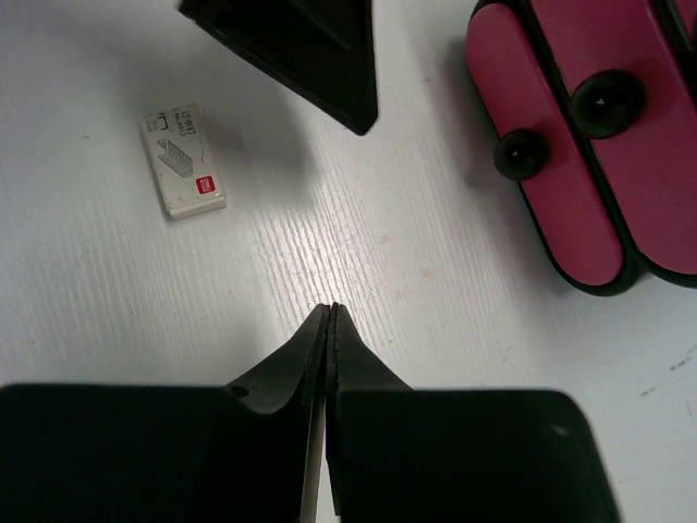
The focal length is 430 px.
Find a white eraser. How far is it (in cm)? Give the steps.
Position in the image: (192, 191)
Endpoints: (167, 111), (198, 212)
Span in pixels = √((198 - 167)² + (212 - 111)²) = 106 px
Actual span ≈ 5.5 cm
Distance = focal length × actual span / span in pixels = 430 × 5.5 / 106 = 22.3 cm
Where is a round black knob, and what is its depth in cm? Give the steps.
Position in the image: (608, 102)
Endpoints: (585, 81), (630, 125)
Span in pixels = √((630 - 585)² + (125 - 81)²) = 63 px
Actual span ≈ 2.8 cm
Distance = focal length × actual span / span in pixels = 430 × 2.8 / 63 = 19.1 cm
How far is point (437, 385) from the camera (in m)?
0.254
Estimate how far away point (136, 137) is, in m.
0.229
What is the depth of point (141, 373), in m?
0.215
